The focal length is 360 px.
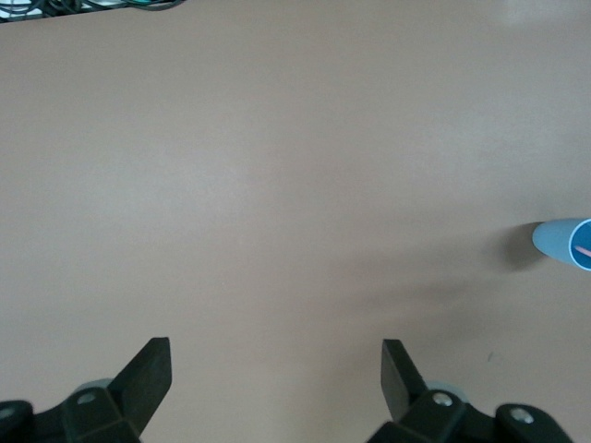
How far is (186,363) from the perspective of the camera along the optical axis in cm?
64.7

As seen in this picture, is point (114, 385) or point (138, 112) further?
point (138, 112)

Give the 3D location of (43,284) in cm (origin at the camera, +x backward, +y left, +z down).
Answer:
(-63.5, 45.6, 10.6)

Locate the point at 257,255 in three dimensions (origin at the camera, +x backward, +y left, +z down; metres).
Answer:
(-0.628, 0.072, 0.052)

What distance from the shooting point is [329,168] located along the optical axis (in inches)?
24.18

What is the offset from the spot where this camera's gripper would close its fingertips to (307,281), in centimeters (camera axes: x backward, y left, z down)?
(-46.7, -2.6, 3.6)

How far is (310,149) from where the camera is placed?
61.2 centimetres

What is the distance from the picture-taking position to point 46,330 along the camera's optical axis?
64.3 centimetres

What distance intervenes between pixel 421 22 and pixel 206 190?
0.460m

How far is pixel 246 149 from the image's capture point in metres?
0.612

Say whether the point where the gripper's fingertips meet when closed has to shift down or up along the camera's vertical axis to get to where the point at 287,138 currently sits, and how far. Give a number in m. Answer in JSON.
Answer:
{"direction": "up", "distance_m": 0.210}

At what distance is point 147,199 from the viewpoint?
0.621 m

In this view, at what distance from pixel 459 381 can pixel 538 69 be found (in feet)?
1.840

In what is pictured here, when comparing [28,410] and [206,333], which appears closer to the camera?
[28,410]

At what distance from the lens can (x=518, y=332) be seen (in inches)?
25.09

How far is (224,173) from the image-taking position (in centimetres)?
61.6

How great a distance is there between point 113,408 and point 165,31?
64.3 centimetres

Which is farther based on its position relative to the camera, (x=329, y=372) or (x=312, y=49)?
(x=329, y=372)

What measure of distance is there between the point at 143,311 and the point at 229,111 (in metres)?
0.385

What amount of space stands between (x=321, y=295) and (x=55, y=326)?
484 millimetres

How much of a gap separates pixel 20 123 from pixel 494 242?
84.7 centimetres

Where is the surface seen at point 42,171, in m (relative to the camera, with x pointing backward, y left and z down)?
(-0.618, 0.445, -0.095)

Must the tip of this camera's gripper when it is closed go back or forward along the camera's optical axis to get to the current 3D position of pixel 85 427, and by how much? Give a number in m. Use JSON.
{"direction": "back", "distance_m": 0.070}

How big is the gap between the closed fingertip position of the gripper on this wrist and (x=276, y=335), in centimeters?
49.6

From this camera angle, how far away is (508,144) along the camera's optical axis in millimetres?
609
